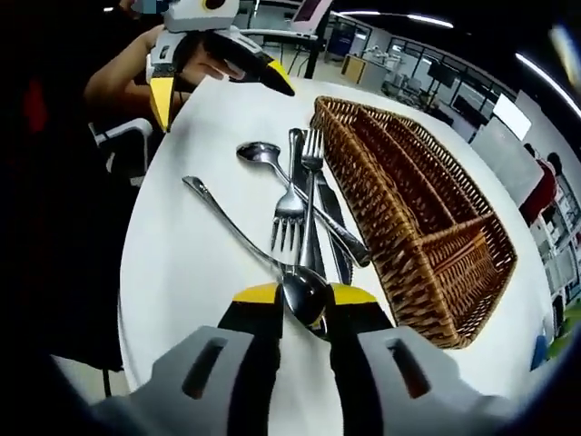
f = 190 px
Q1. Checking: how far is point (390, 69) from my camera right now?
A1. 3.778 m.

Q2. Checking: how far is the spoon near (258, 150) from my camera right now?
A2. 0.210 m.

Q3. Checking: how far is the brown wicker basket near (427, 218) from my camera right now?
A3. 0.185 m.

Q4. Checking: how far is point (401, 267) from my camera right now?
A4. 0.127 m.

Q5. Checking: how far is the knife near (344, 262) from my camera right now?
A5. 0.152 m.

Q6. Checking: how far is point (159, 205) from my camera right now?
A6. 0.145 m.

